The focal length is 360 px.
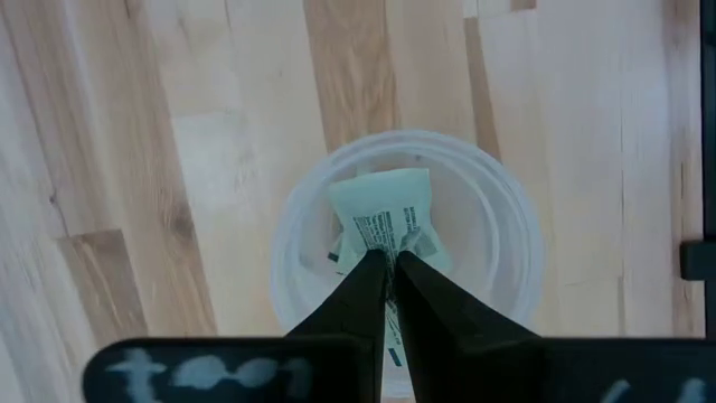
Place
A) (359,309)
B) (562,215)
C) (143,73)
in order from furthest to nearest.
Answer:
1. (562,215)
2. (143,73)
3. (359,309)

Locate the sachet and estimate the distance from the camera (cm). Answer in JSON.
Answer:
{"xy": [380, 207], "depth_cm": 12.6}

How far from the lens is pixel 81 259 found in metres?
0.218

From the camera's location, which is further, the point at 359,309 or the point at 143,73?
the point at 143,73

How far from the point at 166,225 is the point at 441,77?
0.613ft

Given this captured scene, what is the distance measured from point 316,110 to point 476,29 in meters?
0.105

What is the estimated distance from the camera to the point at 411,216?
0.412 ft

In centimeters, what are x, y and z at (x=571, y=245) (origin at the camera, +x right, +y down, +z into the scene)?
(13.6, 2.6, 23.2)

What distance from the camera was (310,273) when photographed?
0.147 meters

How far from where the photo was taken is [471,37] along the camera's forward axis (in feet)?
0.694

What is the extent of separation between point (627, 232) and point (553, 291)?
2.40 inches

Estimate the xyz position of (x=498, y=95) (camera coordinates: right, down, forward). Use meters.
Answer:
(0.083, -0.066, 0.217)

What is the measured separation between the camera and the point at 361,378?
0.118 feet

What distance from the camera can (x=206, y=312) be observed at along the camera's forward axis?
0.742 ft

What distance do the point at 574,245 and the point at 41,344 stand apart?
34.2 centimetres

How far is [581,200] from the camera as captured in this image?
228 mm

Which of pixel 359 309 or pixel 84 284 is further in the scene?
pixel 84 284

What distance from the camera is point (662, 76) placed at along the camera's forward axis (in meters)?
0.220
